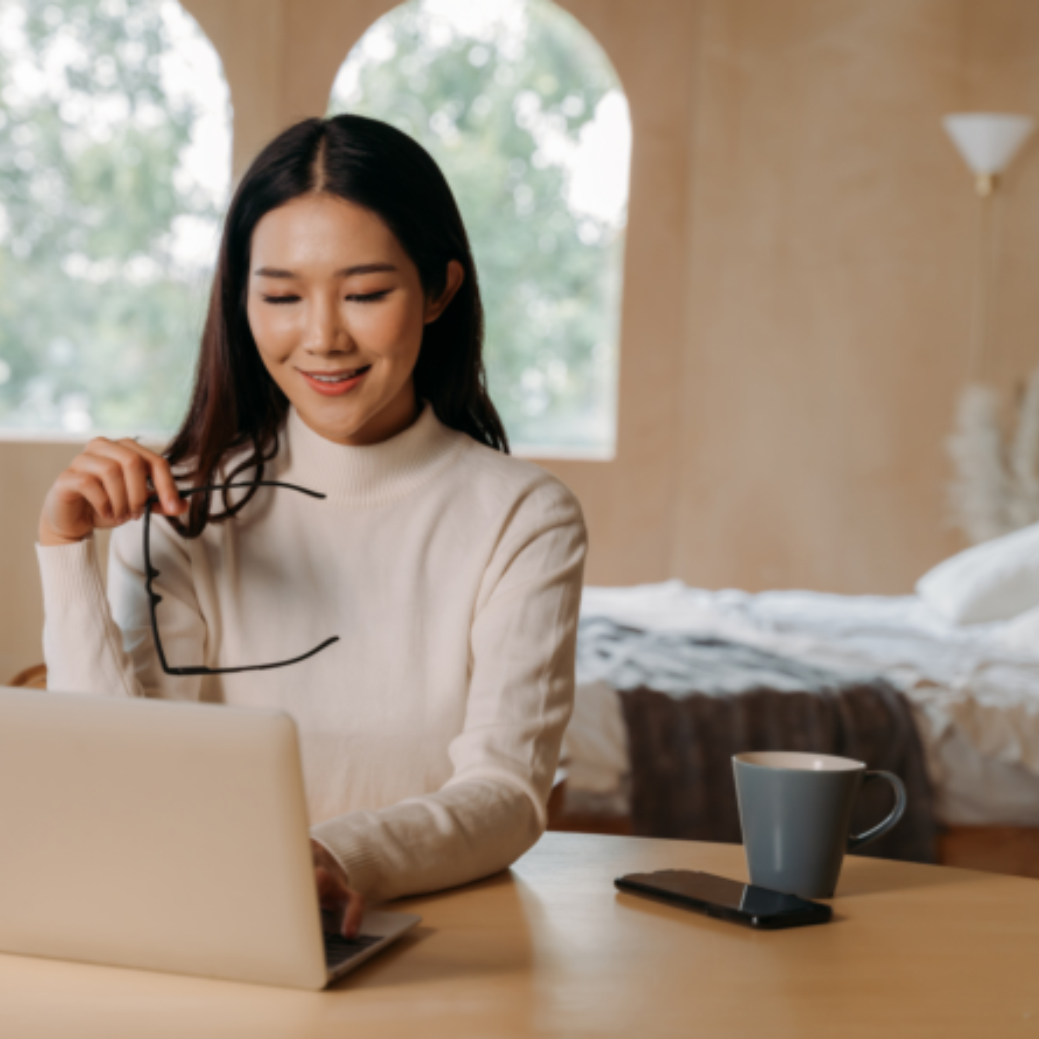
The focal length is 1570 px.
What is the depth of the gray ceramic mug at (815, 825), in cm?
96.8
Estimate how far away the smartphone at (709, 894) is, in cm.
93.8
